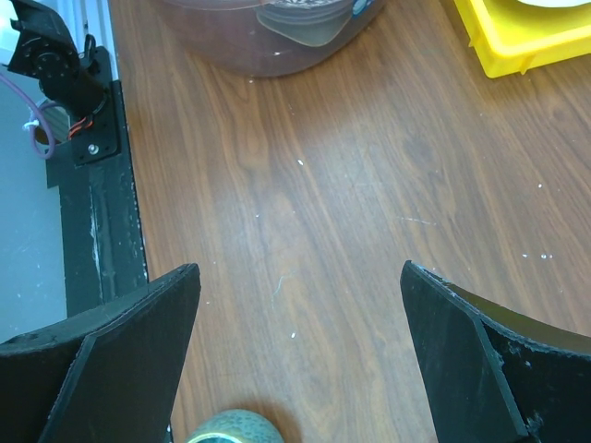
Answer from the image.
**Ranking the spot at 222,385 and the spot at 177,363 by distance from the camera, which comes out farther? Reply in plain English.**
the spot at 222,385

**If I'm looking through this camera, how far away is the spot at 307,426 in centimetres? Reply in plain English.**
It's 38.3 cm away.

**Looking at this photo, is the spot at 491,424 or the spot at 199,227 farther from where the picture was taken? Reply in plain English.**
The spot at 199,227 sits farther back.

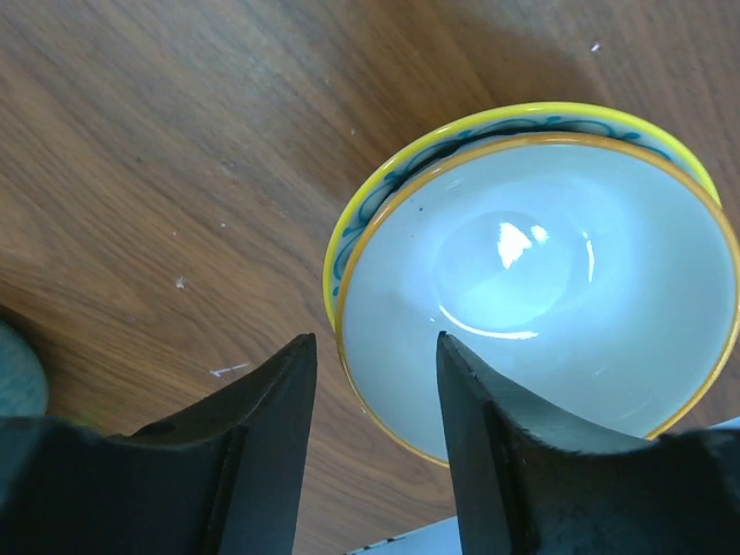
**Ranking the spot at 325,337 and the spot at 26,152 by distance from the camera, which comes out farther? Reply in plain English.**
the spot at 325,337

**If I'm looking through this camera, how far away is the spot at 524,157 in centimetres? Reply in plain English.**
It's 10.9 cm away.

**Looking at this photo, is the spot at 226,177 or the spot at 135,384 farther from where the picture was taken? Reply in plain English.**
The spot at 135,384 sits farther back.

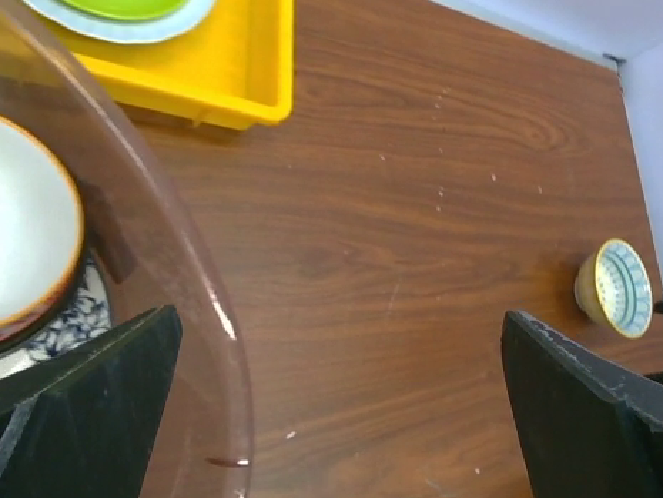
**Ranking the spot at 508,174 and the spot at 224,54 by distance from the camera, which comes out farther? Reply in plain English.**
the spot at 508,174

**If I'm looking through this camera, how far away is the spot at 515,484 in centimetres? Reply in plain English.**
It's 57.7 cm away.

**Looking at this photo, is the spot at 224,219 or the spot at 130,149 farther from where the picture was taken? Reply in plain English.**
The spot at 224,219 sits farther back.

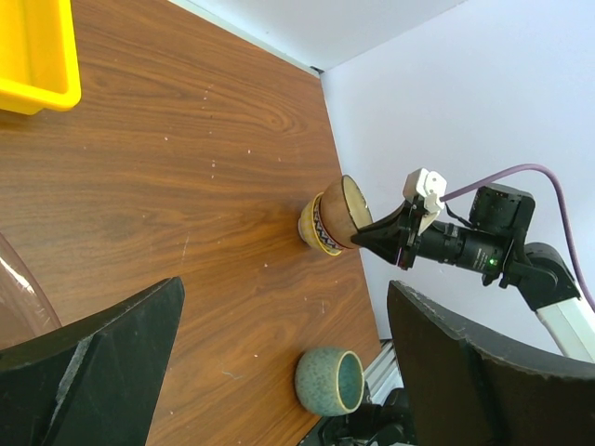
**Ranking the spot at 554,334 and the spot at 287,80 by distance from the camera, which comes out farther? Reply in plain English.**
the spot at 287,80

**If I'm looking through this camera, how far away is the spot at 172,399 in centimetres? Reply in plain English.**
It's 40.7 cm away.

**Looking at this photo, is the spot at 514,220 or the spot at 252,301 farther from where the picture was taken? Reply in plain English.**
The spot at 252,301 sits farther back.

